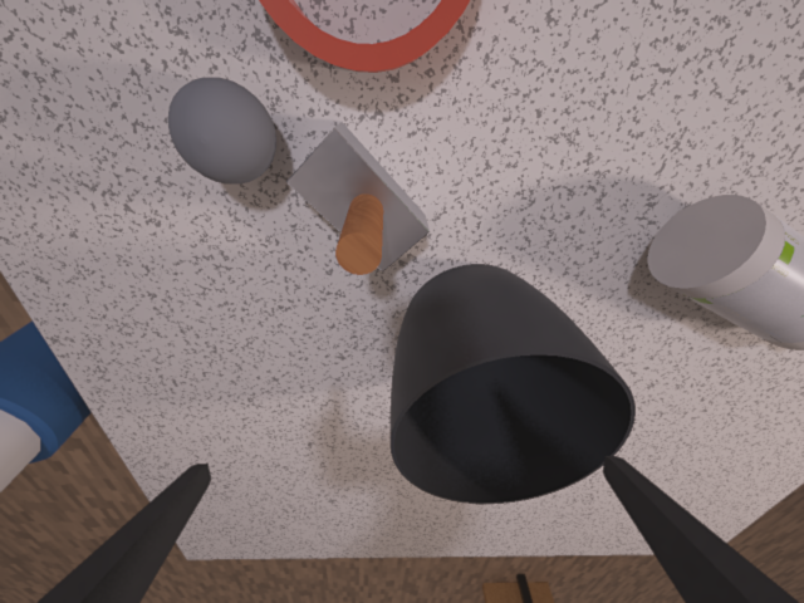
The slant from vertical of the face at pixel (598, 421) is 1 deg.
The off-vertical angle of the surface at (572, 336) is 2 deg.
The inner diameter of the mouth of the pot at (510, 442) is 0.11 m.
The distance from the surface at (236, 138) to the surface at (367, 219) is 0.06 m.
